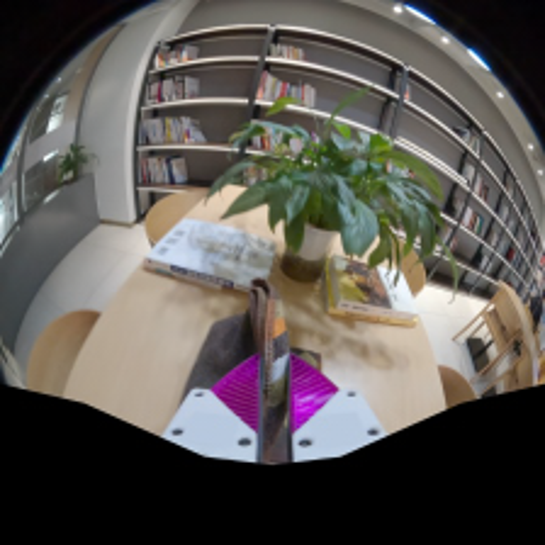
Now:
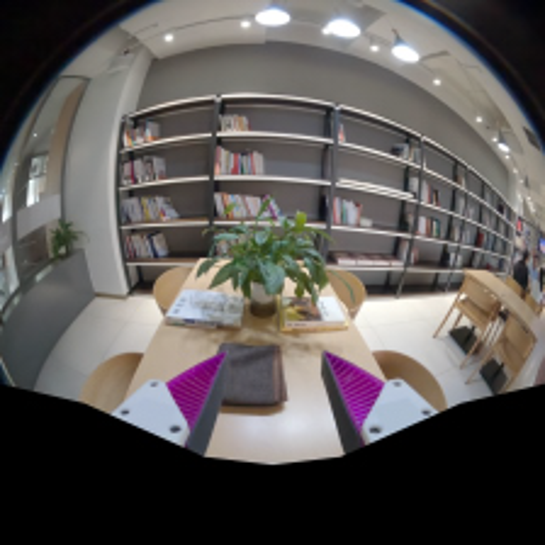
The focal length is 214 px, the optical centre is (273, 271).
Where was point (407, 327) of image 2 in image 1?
[431, 319]
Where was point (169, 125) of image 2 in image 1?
[209, 49]
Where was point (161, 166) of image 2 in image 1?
[194, 86]
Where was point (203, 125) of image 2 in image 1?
[250, 50]
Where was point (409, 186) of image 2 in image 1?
[464, 172]
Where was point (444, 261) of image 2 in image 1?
[475, 261]
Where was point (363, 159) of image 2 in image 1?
[425, 128]
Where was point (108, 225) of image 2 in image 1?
[123, 146]
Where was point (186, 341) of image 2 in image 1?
[167, 305]
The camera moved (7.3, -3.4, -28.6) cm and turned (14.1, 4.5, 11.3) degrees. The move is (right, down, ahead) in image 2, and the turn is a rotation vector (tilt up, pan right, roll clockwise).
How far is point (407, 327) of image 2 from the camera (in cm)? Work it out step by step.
Match in image 1: (431, 319)
Lens distortion: too large to triangulate
Depth: about 183.8 cm
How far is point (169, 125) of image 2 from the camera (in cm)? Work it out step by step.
Match in image 1: (209, 49)
Lens distortion: too large to triangulate
Depth: about 160.3 cm
